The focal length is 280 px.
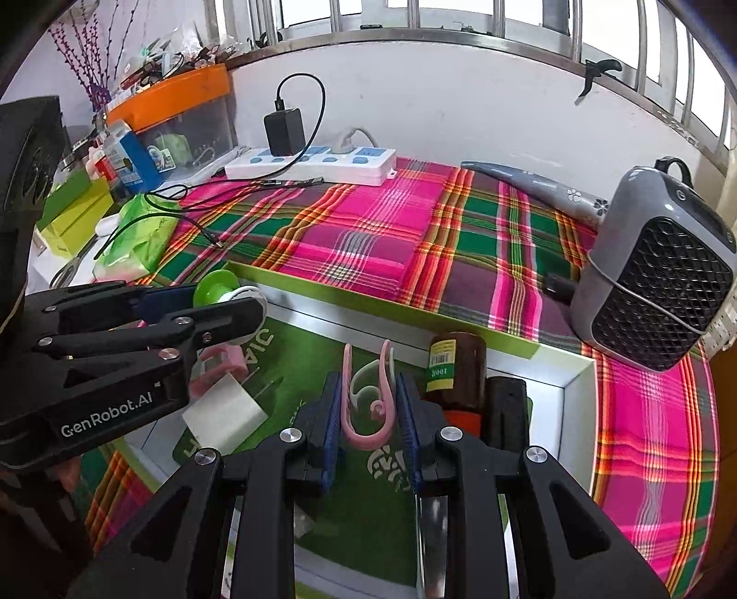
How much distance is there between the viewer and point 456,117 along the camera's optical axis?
1.262ft

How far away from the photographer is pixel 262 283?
0.181 metres

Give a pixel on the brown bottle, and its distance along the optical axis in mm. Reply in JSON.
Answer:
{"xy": [456, 369], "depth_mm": 123}

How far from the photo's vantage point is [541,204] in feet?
0.948

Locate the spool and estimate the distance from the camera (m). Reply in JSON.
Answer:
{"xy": [216, 288], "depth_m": 0.142}

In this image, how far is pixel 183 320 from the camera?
9.5 cm

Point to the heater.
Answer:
[658, 277]

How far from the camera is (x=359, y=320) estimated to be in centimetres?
16.9

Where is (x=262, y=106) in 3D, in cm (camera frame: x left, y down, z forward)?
(21.8, -42.5, 45.3)

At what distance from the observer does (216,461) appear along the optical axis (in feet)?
0.202

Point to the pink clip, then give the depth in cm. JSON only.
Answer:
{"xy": [368, 401], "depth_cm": 11.9}

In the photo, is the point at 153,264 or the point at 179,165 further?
the point at 179,165

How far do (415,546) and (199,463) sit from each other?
0.342ft

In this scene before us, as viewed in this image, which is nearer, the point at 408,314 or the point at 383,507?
the point at 383,507

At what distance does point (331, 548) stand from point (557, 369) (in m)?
0.151

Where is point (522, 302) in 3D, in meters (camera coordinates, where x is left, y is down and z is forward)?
(-0.113, -0.005, 0.184)

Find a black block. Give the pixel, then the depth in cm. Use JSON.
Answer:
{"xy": [506, 406], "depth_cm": 11.9}

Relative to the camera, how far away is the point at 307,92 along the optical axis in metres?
0.417

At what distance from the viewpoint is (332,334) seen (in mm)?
177

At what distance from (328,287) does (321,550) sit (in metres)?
0.140

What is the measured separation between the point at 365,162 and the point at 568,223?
254 mm

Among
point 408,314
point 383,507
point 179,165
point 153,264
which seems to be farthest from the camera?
point 179,165

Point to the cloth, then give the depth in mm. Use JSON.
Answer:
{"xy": [391, 231], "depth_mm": 251}
